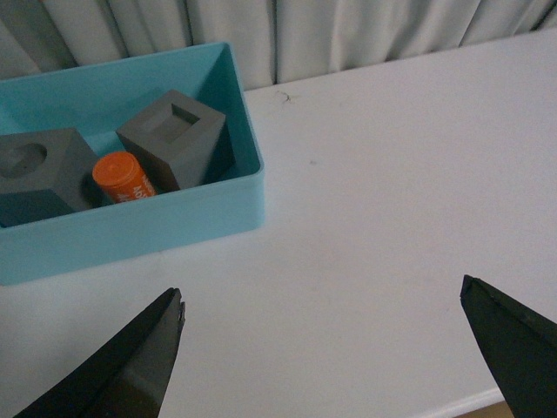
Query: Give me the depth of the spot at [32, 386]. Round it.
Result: 33 centimetres.
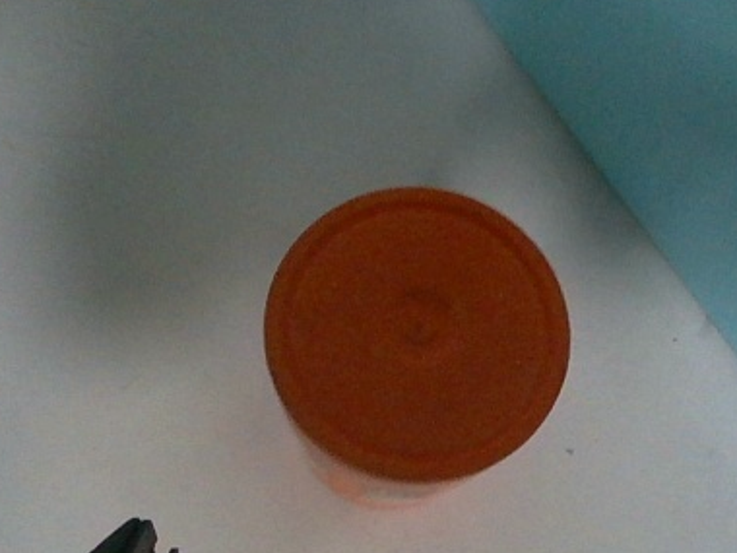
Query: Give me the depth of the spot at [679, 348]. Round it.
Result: 20 centimetres.
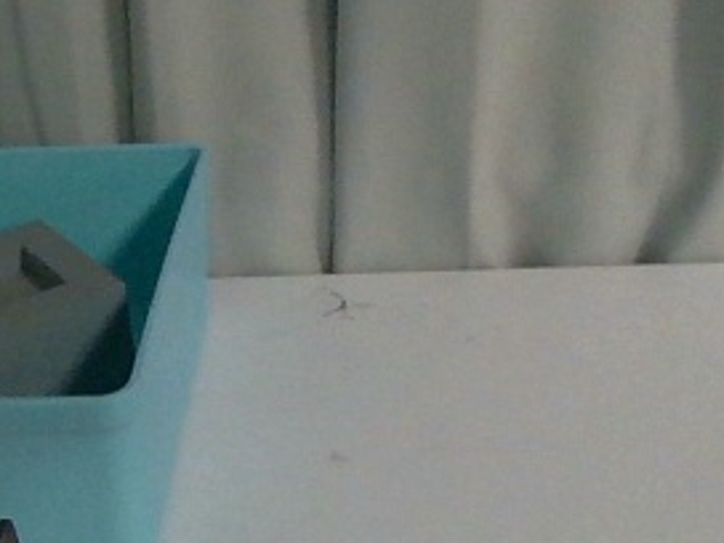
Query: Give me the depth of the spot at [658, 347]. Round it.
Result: 60 centimetres.
